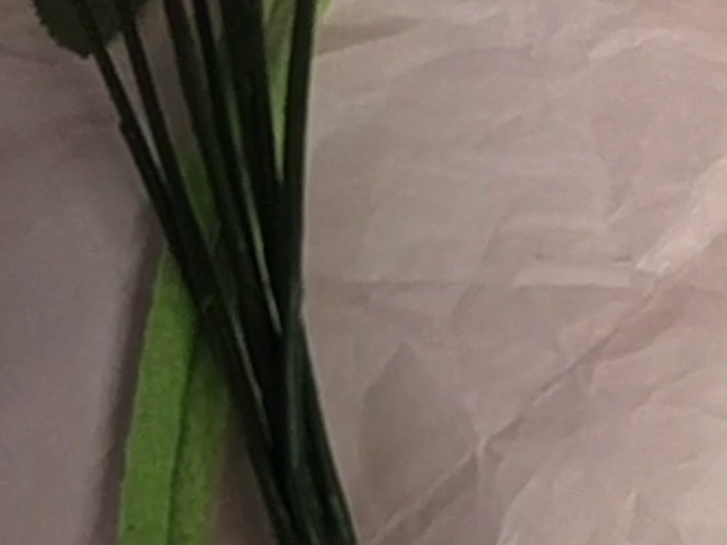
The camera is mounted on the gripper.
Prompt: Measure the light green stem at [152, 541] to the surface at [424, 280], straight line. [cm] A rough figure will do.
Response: 5 cm.

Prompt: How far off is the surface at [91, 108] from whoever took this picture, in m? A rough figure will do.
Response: 0.11 m.

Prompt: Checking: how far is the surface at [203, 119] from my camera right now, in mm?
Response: 104 mm.

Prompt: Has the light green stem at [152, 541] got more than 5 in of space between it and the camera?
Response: No.

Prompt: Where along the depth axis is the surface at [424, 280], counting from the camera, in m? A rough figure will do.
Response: 0.11 m.

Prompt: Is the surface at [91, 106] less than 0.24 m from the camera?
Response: Yes.

